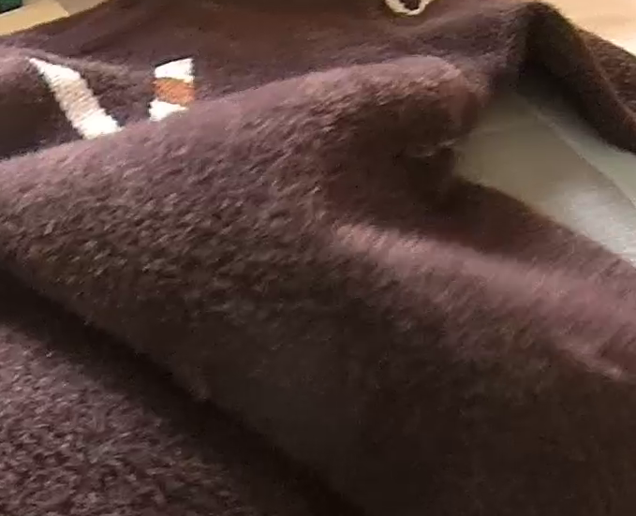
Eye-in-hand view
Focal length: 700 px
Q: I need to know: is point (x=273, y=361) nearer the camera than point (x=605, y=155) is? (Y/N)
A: Y.
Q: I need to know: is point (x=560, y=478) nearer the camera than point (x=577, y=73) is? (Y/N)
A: Y.
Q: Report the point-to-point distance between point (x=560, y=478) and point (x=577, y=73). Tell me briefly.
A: About 12 inches, straight-line.
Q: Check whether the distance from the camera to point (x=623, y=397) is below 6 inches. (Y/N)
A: N.
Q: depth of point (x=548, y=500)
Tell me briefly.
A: Approximately 8 inches.
